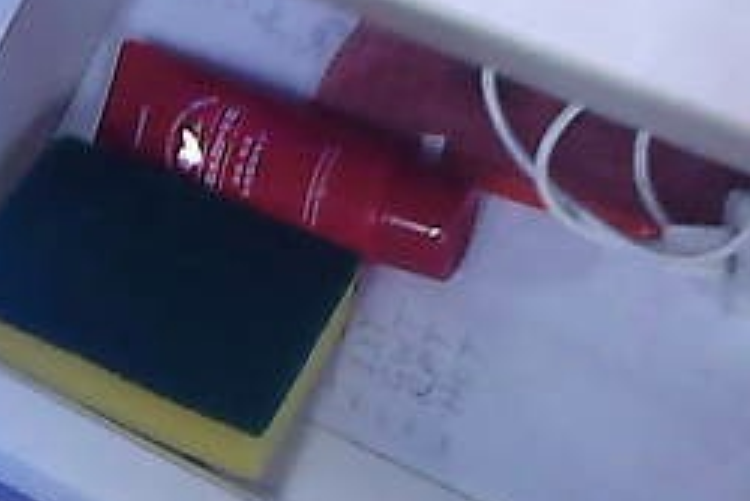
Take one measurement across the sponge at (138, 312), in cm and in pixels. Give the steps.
Actual size ≈ 7.2 cm
Edges: (93, 407), (199, 188)
Apparent size = sqrt((199 - 93)^2 + (407 - 188)^2) = 243 px
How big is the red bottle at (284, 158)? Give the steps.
Actual size ≈ 12.2 cm
Edges: (112, 84), (470, 239)
Apparent size = sqrt((470 - 112)^2 + (239 - 84)^2) = 390 px
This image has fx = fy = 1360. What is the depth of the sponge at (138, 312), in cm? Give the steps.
Distance from the camera = focal length * actual size / apparent size = 1360 * 7.2 / 243 = 40.3 cm
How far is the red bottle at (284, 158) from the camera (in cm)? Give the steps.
Distance from the camera = focal length * actual size / apparent size = 1360 * 12.2 / 390 = 42.5 cm
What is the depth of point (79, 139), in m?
0.416
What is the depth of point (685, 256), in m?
0.374
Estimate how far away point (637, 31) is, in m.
0.254
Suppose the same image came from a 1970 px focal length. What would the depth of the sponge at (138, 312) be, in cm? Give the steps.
Distance from the camera = focal length * actual size / apparent size = 1970 * 7.2 / 243 = 58.4 cm
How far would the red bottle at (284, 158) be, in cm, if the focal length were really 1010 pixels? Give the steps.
Distance from the camera = focal length * actual size / apparent size = 1010 * 12.2 / 390 = 31.6 cm
